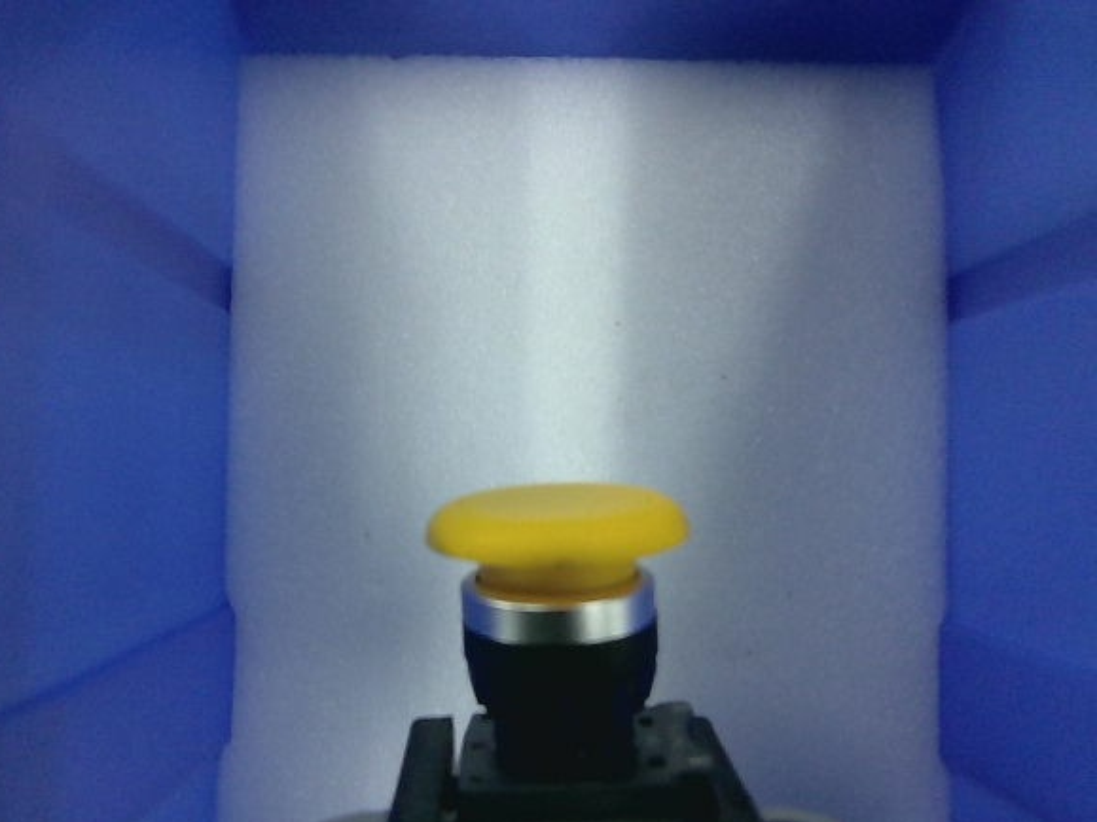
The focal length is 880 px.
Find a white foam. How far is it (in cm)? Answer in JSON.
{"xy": [586, 286], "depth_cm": 21.6}
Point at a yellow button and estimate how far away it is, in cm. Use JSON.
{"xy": [557, 527], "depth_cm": 13.3}
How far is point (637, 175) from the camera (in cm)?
21.7
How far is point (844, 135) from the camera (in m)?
0.216
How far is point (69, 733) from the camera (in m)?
0.140
